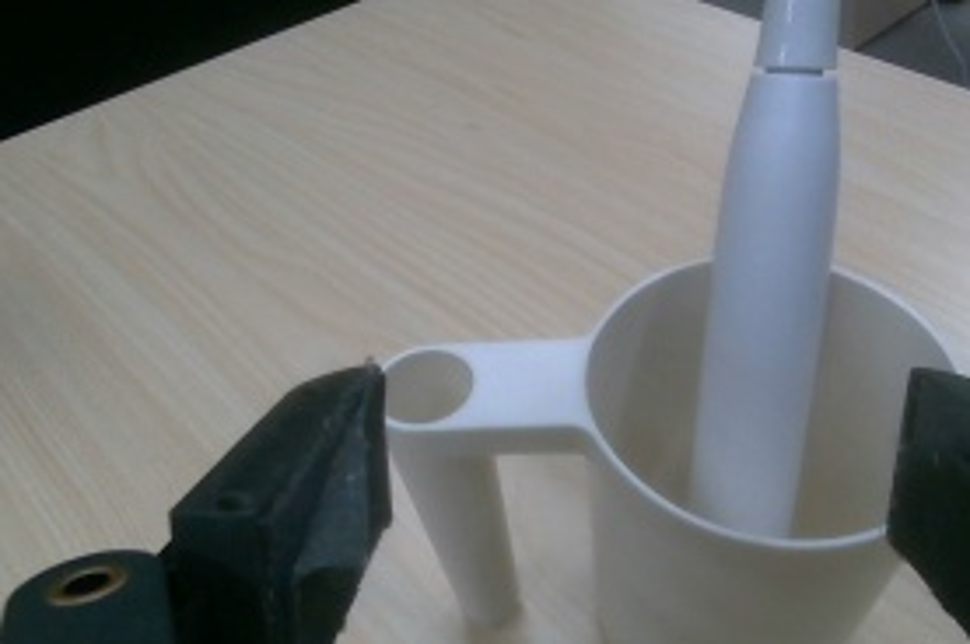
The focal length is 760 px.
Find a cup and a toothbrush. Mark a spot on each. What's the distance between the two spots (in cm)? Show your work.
Cup: pixel (733, 610), depth ≈ 14.7 cm
Toothbrush: pixel (779, 197), depth ≈ 14.6 cm
Offset across the image ≈ 8.0 cm
Depth offset = 14.7 - 14.6 = 0.1 cm
Total distance = √(offset across the image² + depth offset²) = √(8.0² + 0.1²) = 8.0 cm
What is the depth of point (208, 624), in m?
0.066
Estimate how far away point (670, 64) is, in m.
0.445
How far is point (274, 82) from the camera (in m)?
0.447
